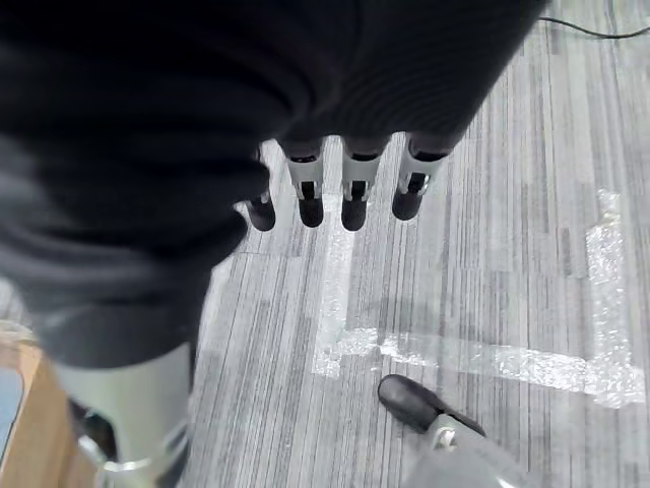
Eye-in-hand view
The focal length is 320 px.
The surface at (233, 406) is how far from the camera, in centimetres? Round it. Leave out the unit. 65
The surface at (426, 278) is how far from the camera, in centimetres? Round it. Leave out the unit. 63
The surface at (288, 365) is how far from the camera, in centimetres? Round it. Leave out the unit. 65
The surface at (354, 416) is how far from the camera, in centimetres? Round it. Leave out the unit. 60
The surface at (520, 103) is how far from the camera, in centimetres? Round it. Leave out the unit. 69
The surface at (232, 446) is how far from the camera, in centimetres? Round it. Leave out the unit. 64
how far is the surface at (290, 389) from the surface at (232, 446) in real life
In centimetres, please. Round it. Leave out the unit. 16
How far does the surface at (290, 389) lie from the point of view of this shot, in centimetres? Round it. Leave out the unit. 63
